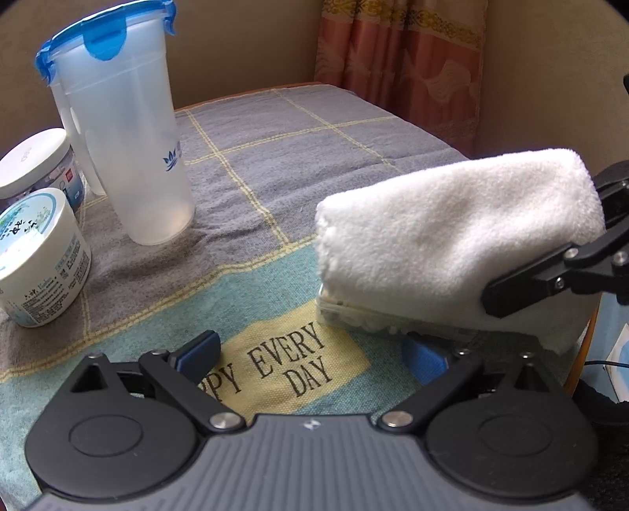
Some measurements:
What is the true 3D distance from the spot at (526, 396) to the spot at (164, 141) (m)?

0.211 m

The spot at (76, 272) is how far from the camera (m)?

0.159 m

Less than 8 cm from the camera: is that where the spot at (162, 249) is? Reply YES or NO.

NO

